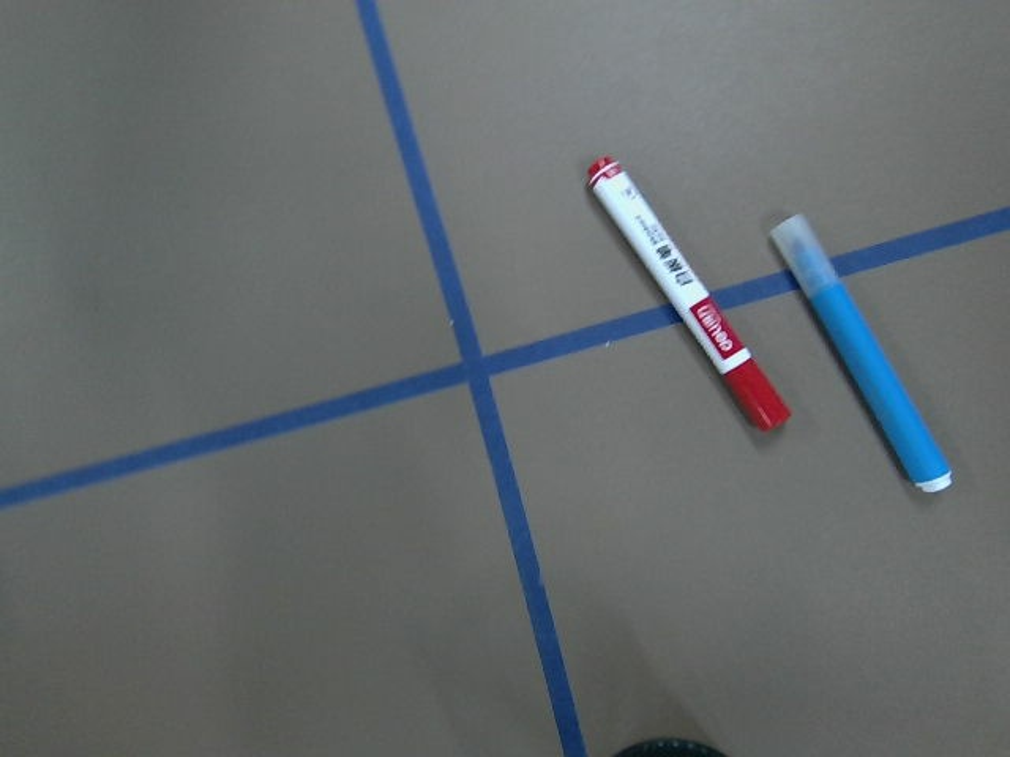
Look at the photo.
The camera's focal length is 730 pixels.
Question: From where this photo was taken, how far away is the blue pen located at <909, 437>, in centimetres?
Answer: 30.9

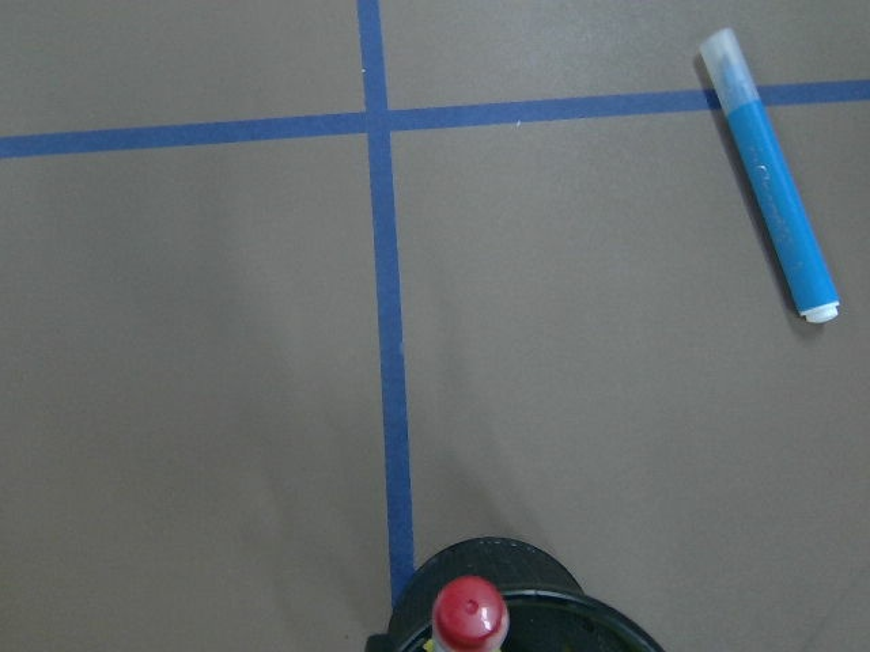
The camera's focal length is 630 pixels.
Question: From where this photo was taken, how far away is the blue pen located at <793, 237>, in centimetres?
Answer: 26.3

